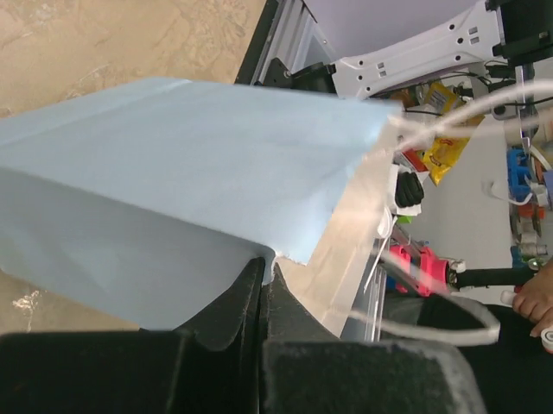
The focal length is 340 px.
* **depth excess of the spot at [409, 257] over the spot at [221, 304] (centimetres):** 94.9
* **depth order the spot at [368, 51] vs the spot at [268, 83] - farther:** spot at [368, 51]
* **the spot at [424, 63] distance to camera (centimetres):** 41.3
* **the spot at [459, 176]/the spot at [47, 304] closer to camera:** spot at [47, 304]
